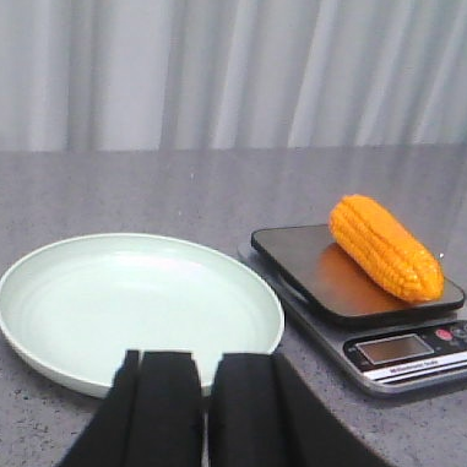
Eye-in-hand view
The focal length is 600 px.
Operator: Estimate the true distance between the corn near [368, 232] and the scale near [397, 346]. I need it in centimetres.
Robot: 10.8
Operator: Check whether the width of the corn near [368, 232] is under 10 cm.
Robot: Yes.
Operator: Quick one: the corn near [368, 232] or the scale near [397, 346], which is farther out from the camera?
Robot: corn
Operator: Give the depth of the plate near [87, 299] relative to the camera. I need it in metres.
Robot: 0.451
